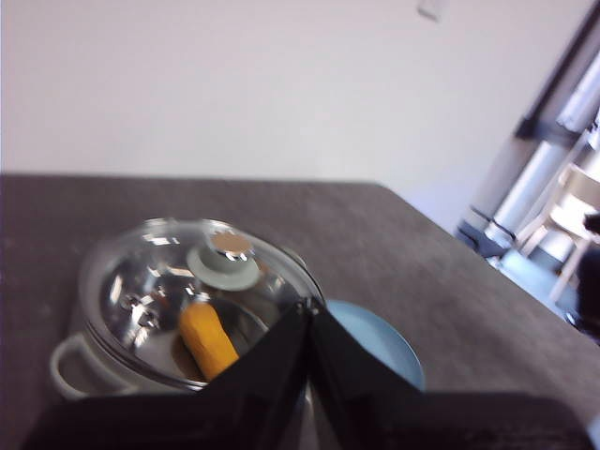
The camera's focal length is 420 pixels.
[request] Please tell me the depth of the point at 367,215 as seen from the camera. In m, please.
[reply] 1.047 m.
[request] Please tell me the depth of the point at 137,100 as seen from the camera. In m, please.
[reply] 0.774 m.
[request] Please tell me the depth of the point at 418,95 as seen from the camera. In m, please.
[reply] 1.173 m.
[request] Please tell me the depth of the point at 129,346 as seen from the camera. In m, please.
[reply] 0.434 m.
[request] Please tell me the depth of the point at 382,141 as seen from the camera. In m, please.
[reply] 1.208 m.
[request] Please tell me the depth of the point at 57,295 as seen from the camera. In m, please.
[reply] 0.527 m.
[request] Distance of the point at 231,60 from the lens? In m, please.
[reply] 0.825 m.
